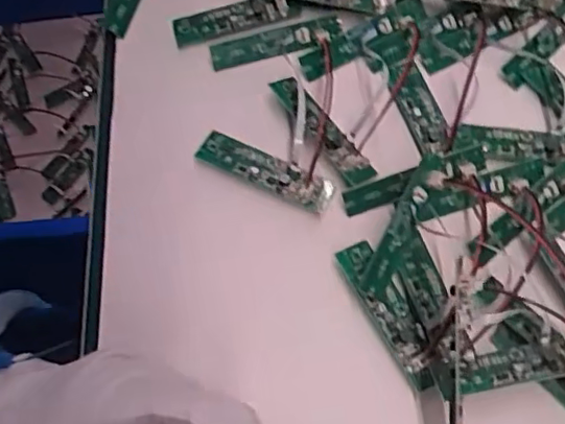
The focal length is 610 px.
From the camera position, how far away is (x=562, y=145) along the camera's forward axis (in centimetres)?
34.3

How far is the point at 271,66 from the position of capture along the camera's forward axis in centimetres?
38.4

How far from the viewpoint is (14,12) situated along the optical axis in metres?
0.862

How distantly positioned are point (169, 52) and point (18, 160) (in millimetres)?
470

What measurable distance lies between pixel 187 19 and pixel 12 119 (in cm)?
52.9

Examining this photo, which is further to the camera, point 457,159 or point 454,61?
point 454,61

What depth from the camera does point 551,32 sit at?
37.5 cm

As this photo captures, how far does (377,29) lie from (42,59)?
0.596 metres

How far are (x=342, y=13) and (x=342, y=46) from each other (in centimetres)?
2.3

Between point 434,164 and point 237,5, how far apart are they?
0.175 meters

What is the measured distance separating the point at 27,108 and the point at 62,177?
0.132 metres

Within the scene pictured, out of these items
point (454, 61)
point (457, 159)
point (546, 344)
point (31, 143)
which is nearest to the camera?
point (546, 344)

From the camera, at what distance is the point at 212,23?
0.397 meters

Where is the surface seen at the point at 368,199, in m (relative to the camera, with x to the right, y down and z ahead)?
(0.048, -0.007, 0.341)

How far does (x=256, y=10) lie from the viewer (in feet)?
1.297

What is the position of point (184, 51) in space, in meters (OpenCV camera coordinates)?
(-0.063, -0.104, 0.397)

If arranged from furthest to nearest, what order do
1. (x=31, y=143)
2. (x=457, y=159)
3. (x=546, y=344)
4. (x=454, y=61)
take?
(x=31, y=143), (x=454, y=61), (x=457, y=159), (x=546, y=344)

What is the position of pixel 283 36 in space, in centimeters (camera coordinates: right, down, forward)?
(0.1, -11.0, 38.2)

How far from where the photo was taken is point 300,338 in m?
0.346

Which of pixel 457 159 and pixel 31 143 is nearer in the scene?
pixel 457 159

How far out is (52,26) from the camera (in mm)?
854

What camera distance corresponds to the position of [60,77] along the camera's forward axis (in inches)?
32.53

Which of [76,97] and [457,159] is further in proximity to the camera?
[76,97]
